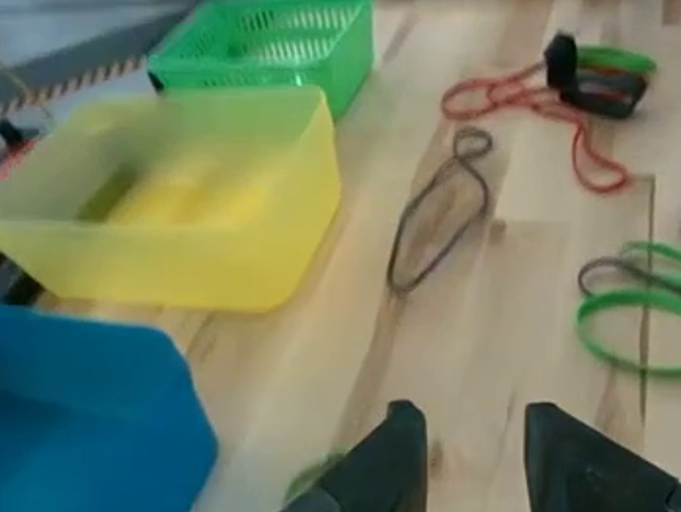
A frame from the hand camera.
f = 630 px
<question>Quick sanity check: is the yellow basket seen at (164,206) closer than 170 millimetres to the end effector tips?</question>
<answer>No.</answer>
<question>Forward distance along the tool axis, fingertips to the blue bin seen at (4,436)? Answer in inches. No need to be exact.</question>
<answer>About 7 inches.</answer>
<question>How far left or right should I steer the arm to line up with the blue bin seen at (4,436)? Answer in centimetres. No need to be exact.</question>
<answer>22 centimetres to the left.</answer>
